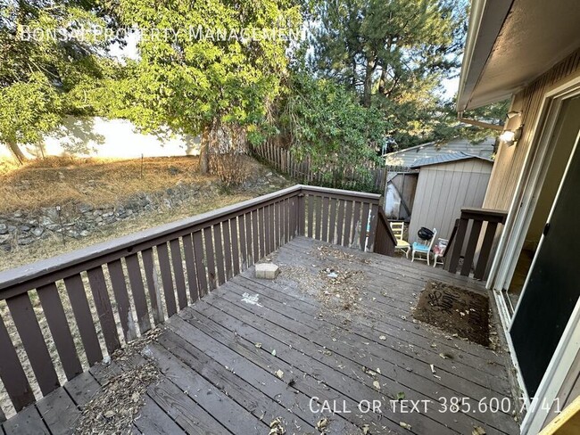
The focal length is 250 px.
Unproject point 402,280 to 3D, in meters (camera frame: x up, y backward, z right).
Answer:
(-0.69, -2.75, 1.25)

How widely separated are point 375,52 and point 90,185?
1044cm

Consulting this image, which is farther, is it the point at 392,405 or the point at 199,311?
the point at 199,311

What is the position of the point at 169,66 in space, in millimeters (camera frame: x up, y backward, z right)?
(2817, -4637, -2252)

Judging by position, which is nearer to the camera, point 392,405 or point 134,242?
point 392,405

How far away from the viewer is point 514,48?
5.63 feet

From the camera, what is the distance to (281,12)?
188 inches

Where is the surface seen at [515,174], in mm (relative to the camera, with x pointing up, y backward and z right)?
(488, -2807, 2540)

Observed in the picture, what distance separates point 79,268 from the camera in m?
1.52

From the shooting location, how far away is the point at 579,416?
0.56 m

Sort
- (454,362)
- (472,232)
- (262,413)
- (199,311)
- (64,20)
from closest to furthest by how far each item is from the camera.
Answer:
1. (262,413)
2. (454,362)
3. (199,311)
4. (472,232)
5. (64,20)

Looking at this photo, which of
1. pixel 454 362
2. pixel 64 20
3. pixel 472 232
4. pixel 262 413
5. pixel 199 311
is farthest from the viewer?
pixel 64 20

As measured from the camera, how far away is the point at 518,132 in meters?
3.01

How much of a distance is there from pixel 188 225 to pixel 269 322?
1.09 m

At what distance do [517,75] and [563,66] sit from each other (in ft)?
2.36

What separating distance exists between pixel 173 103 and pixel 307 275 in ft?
14.6

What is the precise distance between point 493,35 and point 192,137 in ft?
28.1

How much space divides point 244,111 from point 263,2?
1.92 meters

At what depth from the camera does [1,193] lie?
4426 mm

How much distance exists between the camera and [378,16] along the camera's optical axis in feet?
27.9

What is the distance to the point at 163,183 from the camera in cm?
638

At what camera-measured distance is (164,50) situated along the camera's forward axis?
14.7ft

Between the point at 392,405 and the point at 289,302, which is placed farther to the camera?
the point at 289,302
